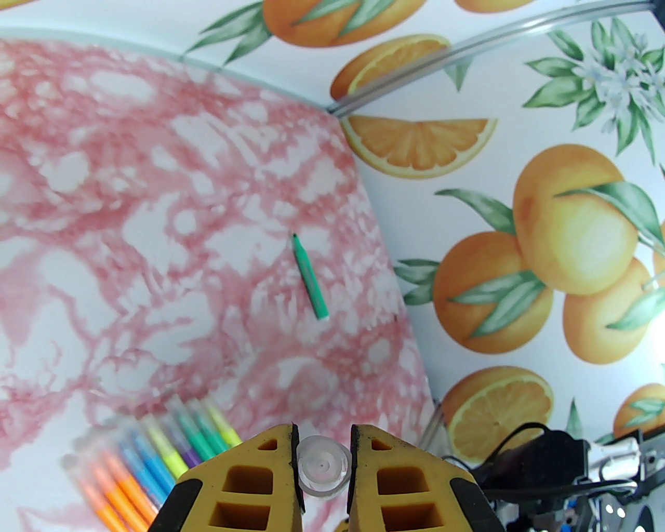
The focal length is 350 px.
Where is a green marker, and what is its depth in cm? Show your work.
Location: (305, 268)
Edge pixels: (293, 233), (324, 319)
Span in the image = sqrt((324 - 293)**2 + (319 - 233)**2) = 91 px
Physical span ~ 12.0 cm
Depth = focal length * physical span / span in the image = 350 * 12.0 / 91 = 46.2 cm
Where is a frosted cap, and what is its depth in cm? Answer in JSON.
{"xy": [324, 471], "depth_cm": 7.6}
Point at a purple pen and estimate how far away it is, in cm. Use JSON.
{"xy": [169, 425], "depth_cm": 24.3}
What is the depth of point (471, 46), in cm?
56.7
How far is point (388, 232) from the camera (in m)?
0.768
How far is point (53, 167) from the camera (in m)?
0.215
